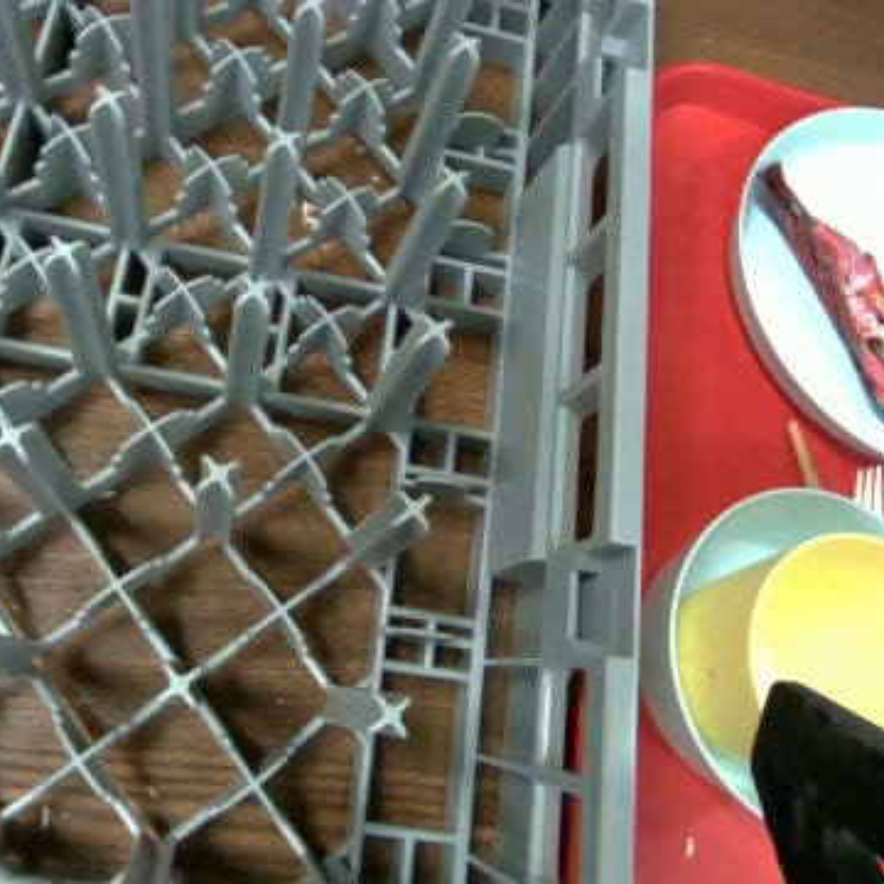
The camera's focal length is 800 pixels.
Query: To protect a centred gripper from the yellow cup at (838, 617), on which side should a bumper pad go, left or right?
Result: right
Query: Which half of the photo could you skip when looking for the yellow cup at (838, 617), right or left?
Result: left
